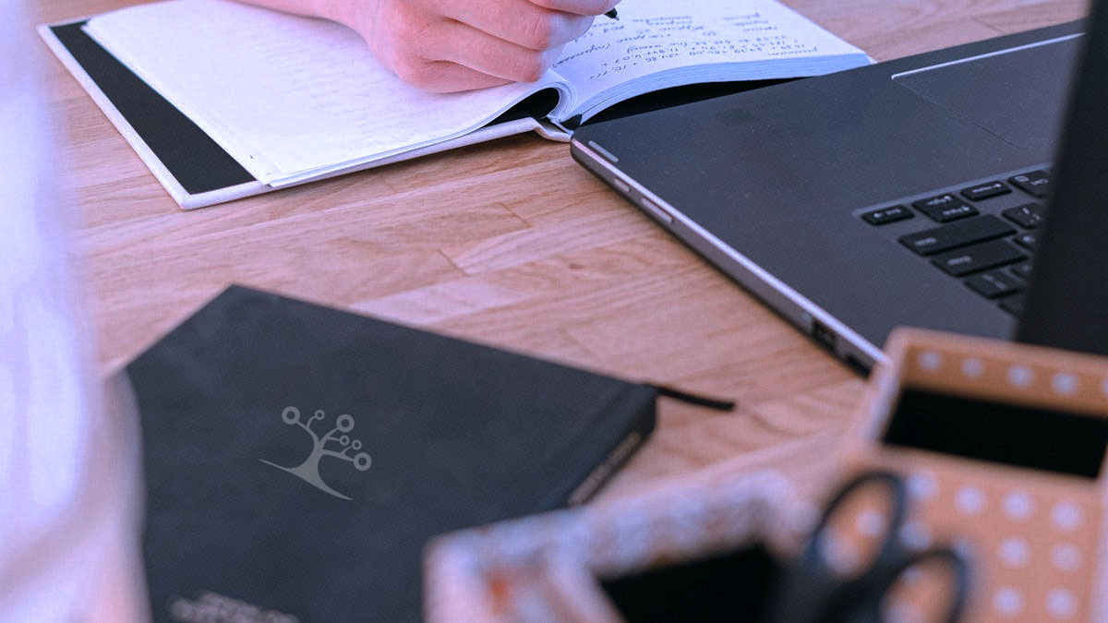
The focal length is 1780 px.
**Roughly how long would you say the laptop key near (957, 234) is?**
4.1 cm.

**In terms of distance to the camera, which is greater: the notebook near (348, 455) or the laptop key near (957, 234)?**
The laptop key.

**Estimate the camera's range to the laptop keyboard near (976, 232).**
65.0 cm.

